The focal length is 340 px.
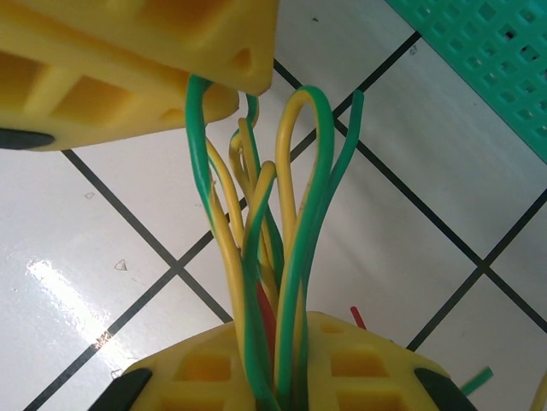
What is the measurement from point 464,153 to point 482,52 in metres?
0.045

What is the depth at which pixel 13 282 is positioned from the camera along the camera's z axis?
0.147 metres

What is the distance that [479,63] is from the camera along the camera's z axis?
0.482 feet

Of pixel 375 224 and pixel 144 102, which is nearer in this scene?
pixel 144 102

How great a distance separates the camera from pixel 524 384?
151mm

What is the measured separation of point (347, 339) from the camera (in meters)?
0.074

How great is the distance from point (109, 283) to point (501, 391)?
7.13 inches

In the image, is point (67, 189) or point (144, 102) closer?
point (144, 102)

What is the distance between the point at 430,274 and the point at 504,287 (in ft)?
0.118

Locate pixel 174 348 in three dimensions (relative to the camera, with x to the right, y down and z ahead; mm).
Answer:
(-21, 30, 72)

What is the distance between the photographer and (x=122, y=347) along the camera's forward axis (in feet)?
0.478

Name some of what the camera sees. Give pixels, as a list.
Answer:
- cables [291, 214]

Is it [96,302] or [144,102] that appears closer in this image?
[144,102]

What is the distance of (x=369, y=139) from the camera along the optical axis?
162 mm

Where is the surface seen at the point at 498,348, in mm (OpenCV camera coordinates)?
(103, 63, 152)

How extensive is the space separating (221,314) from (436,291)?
0.098 meters

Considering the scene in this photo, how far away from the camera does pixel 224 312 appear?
14.9cm

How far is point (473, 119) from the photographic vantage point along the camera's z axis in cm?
16.5
